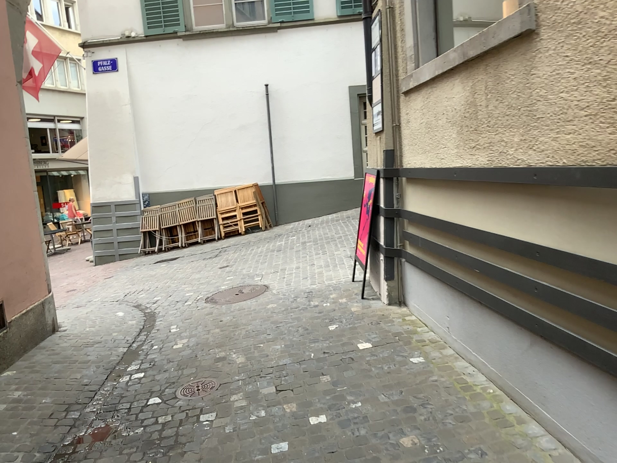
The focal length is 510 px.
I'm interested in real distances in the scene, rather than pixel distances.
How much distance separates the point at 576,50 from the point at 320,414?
7.28 ft

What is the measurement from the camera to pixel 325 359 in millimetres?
3693

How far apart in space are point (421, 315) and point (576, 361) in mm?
1971

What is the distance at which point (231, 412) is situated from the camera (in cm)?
310

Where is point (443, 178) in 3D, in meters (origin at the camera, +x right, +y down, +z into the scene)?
(0.99, -0.38, 3.62)

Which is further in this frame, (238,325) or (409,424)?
(238,325)

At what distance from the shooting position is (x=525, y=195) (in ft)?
8.57

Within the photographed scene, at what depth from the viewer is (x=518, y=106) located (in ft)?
8.52

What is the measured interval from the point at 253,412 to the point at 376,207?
2.40 m

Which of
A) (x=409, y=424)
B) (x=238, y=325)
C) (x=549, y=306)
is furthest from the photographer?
(x=238, y=325)

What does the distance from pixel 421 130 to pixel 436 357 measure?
5.66 ft

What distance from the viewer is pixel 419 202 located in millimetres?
4129

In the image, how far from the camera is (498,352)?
293 centimetres

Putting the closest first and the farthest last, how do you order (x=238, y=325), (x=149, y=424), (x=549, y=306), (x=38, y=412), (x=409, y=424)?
(x=549, y=306) → (x=409, y=424) → (x=149, y=424) → (x=38, y=412) → (x=238, y=325)

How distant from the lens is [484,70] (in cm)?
291

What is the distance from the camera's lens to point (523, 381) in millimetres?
2697

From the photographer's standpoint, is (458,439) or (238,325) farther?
(238,325)

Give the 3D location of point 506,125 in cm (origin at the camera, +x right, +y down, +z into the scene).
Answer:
(108, -57, 273)

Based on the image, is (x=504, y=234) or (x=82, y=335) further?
(x=82, y=335)

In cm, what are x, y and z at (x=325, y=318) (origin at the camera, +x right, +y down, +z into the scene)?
(20, 77, 455)

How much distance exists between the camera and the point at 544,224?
2441mm

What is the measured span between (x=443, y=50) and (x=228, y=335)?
9.56 ft

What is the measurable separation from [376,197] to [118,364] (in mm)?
2653
